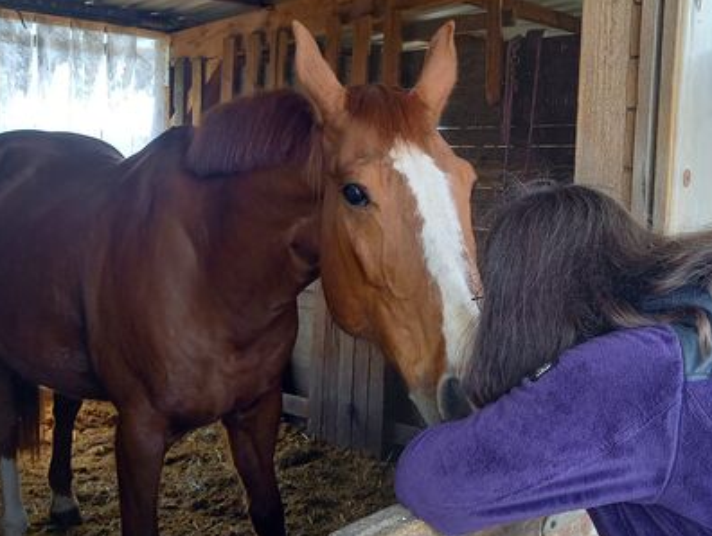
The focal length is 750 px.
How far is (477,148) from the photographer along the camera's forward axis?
4.30m

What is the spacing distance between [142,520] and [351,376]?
2014 millimetres

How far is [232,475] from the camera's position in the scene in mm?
3655

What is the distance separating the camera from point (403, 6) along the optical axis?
12.5 feet

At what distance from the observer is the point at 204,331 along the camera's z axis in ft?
6.84

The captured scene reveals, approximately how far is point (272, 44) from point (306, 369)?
200cm

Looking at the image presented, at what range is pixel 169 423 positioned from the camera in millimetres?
2165

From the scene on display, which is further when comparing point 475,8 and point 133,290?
point 475,8

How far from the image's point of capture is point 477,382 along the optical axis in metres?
1.05

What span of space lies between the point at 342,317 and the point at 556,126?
2.65m

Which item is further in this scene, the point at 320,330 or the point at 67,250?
the point at 320,330

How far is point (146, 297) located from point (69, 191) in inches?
36.1

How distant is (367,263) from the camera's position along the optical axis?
4.95ft

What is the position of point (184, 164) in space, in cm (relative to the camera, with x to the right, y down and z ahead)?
(-48, -29, 216)

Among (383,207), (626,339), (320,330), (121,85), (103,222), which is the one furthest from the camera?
(121,85)

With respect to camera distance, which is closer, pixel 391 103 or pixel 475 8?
pixel 391 103

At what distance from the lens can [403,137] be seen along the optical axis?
1.54 meters

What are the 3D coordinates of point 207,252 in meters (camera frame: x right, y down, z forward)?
(-0.39, -0.04, 2.08)

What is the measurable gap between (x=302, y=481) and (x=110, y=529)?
87 cm

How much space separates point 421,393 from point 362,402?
8.62 feet

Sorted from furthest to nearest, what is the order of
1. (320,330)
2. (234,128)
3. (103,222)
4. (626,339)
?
(320,330)
(103,222)
(234,128)
(626,339)

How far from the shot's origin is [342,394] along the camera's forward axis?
4.11 meters
